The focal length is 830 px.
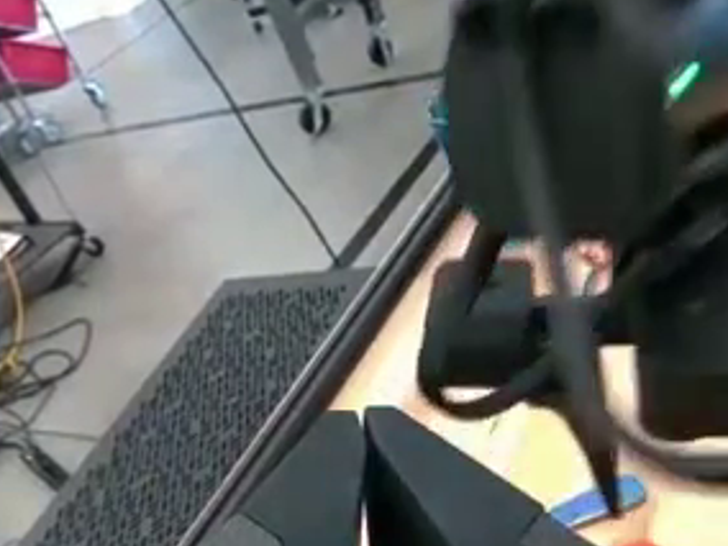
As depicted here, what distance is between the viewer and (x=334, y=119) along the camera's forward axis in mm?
3157

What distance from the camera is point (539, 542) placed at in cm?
6.9

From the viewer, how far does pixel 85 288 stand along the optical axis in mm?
2685

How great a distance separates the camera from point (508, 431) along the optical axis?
0.500 meters

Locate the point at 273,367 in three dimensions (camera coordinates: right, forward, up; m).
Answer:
(-0.102, 0.912, -0.105)

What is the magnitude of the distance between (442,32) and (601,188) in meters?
3.482

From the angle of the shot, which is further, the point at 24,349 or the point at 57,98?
the point at 57,98

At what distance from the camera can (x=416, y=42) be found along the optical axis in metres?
3.515

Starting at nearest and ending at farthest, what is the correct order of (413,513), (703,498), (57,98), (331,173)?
(413,513), (703,498), (331,173), (57,98)

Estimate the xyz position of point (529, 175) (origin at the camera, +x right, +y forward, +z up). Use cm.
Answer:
(3.9, 20.6, 2.3)

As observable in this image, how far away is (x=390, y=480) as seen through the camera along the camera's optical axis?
3.44 inches

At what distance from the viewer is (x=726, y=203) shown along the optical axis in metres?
0.236

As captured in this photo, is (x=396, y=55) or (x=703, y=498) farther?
(x=396, y=55)

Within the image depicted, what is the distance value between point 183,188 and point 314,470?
10.294ft

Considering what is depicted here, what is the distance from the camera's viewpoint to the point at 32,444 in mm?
2025

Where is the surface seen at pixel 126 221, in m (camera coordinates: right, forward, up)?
(-0.892, 3.054, 0.192)

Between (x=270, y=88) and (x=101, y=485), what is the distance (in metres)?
3.047

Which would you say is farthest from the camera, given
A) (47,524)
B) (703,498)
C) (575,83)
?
(47,524)

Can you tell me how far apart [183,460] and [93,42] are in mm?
4500

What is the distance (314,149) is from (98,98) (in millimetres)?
1965

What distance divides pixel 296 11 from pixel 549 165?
3.030 m

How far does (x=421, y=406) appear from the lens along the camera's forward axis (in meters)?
0.545

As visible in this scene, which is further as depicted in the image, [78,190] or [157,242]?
[78,190]
